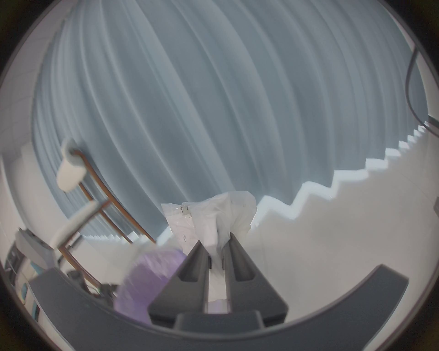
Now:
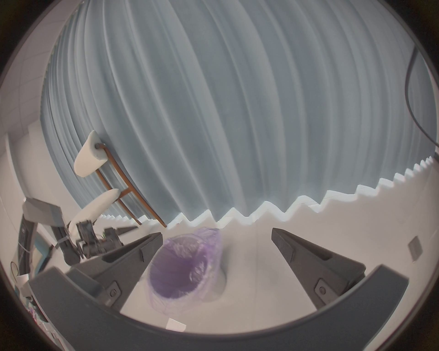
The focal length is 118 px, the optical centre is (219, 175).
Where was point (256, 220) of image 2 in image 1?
[257, 222]
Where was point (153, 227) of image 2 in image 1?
[144, 245]
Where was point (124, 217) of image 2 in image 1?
[116, 237]
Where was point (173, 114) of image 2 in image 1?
[142, 104]
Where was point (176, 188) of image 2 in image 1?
[157, 194]
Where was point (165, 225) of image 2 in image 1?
[154, 241]
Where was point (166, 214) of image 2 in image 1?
[153, 228]
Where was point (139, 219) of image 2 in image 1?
[129, 236]
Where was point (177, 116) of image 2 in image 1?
[147, 106]
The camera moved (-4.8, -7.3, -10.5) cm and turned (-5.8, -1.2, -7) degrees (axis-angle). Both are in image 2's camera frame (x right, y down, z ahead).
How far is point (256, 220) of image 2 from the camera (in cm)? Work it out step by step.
In image 1: (257, 222)
Lens distortion: small
Corrected for the turn = (257, 222) rotated by (5.8, 1.2, 7) degrees = (253, 213)
Parallax in y = 213 - 220 = -7 px, too small to triangulate
Estimated depth ≈ 60.4 cm
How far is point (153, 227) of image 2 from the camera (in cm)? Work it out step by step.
In image 1: (144, 245)
Lens distortion: too large to triangulate
Estimated depth ≈ 83.0 cm
